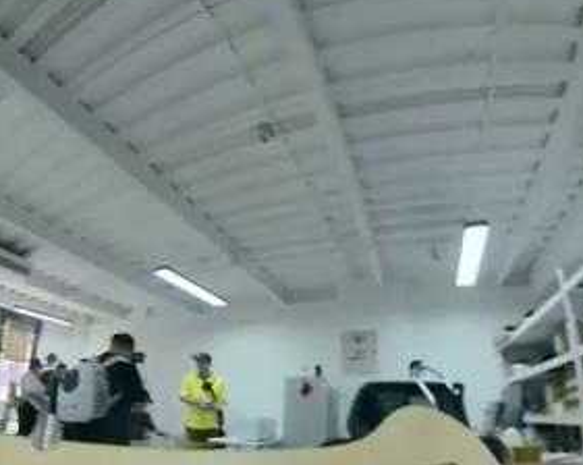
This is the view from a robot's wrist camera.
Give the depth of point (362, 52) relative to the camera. Around 5.5 ft
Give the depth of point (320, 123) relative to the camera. Around 6.4 ft
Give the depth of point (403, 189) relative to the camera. Around 8.3 ft
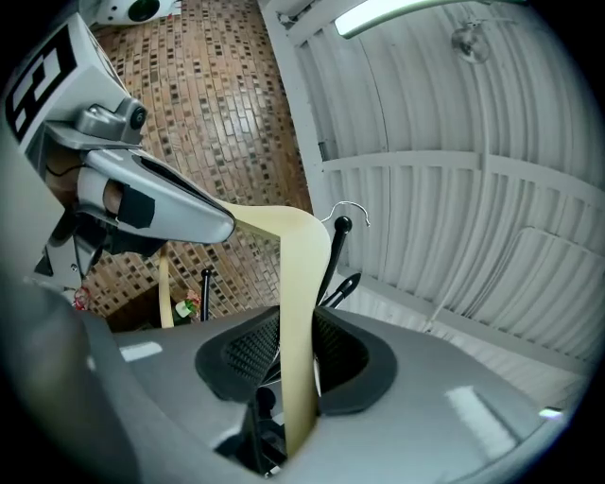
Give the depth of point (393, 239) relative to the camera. Around 4.2 ft
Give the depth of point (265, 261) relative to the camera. Around 4.0 ft
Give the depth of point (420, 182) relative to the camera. Around 2.9 ft
